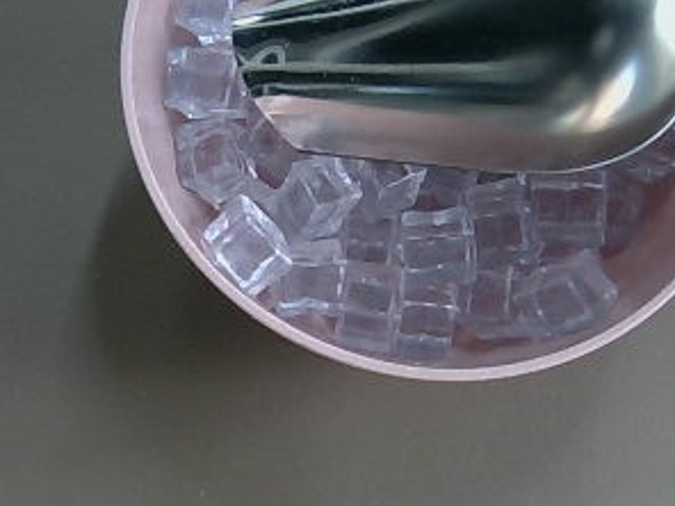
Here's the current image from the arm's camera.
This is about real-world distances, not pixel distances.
* **direct distance point [655, 327]–point [673, 58]:** 13 centimetres
* **d(point [671, 377], point [160, 267]):** 20 centimetres
* **depth of point [671, 377]:** 41 centimetres
* **point [673, 58] z-depth:** 32 centimetres
